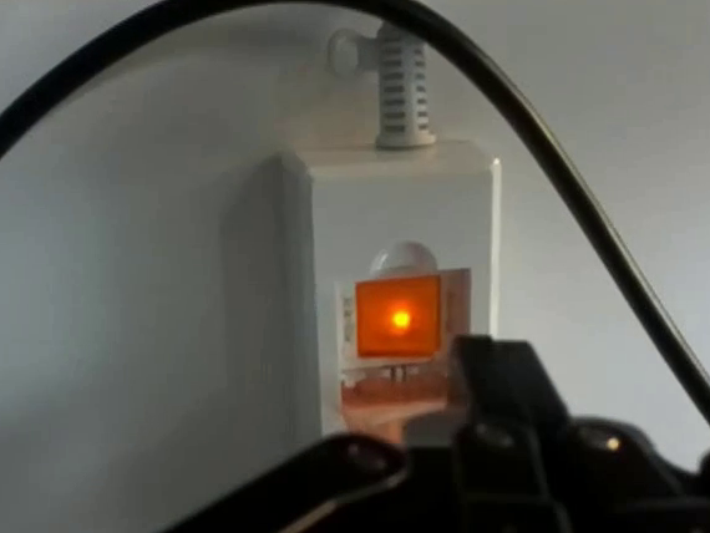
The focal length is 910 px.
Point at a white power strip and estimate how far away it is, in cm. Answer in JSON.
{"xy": [391, 208], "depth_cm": 21.0}
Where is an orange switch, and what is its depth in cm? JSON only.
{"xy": [396, 301], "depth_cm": 21.8}
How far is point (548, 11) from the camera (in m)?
0.243
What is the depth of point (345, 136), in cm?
24.1
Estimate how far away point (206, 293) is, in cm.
24.9
